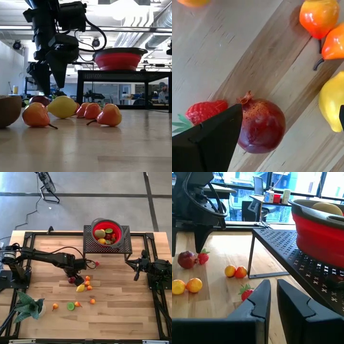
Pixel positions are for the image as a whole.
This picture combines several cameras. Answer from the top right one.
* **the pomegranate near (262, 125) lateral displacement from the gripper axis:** left by 2.2 centimeters
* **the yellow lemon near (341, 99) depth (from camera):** 13.8 centimeters
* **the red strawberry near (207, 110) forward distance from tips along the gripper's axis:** 1.9 centimeters
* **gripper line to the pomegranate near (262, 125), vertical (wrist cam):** down by 1.5 centimeters
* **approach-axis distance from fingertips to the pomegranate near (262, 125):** 0.8 centimeters
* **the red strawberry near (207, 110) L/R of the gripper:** left
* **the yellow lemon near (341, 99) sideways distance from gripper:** right by 4.8 centimeters
